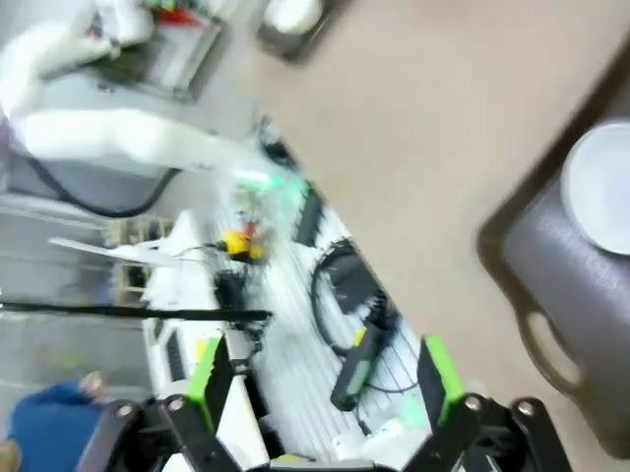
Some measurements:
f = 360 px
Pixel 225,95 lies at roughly 277.2 centimeters from the camera.
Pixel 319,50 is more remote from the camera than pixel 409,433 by 12.5 centimeters.
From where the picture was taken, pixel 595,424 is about 22.4 centimeters away.
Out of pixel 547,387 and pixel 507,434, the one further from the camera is pixel 547,387.
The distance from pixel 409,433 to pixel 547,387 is 29.1 centimeters.
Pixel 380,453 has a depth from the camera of 52.3 centimeters.
